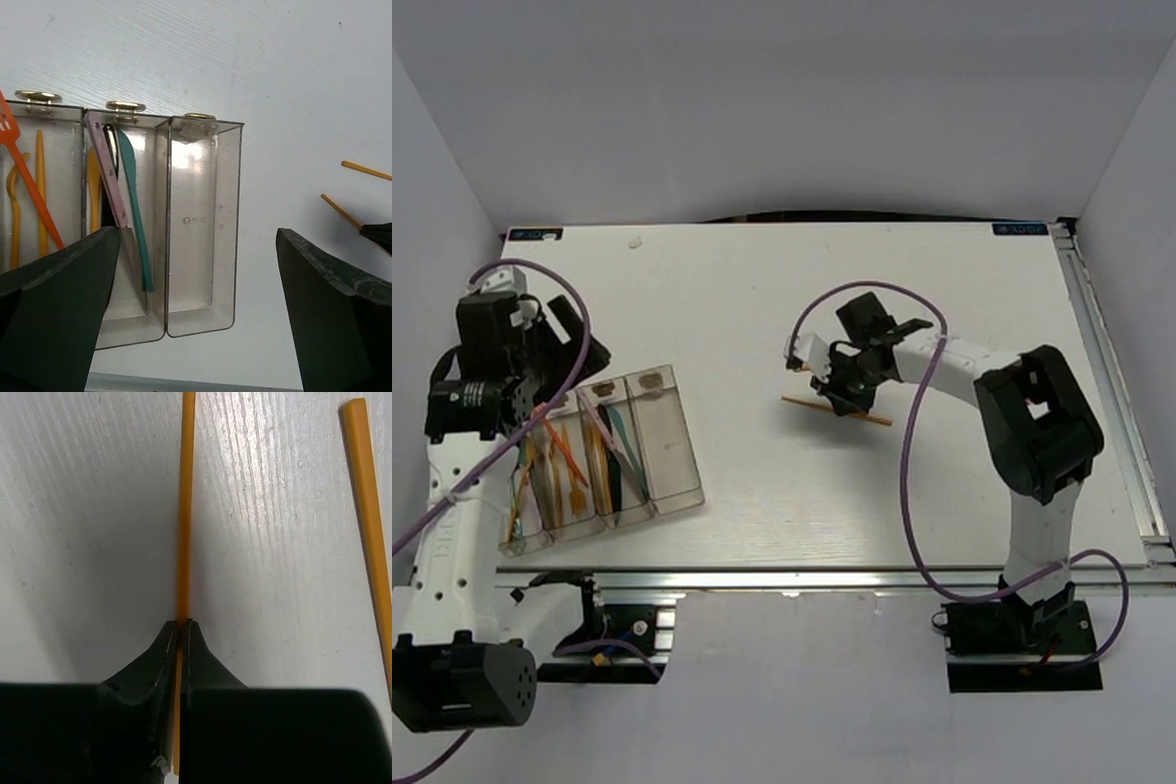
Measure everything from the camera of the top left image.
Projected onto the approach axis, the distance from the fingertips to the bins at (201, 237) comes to 135 mm.
